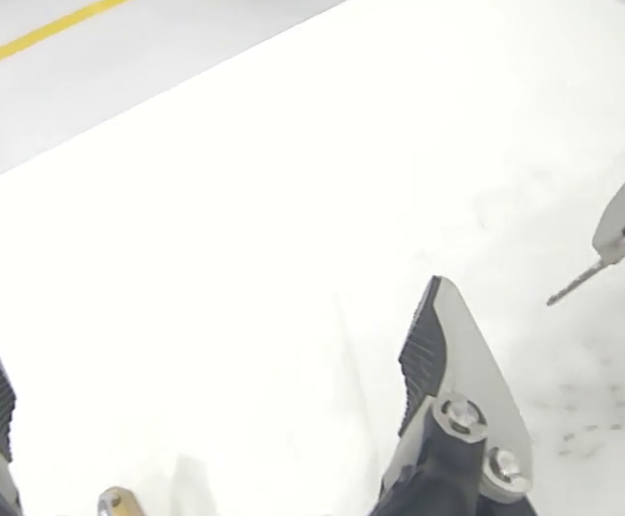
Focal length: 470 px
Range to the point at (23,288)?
13.0 inches
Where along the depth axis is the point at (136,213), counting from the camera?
14.8 inches
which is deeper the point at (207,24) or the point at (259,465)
The point at (207,24)
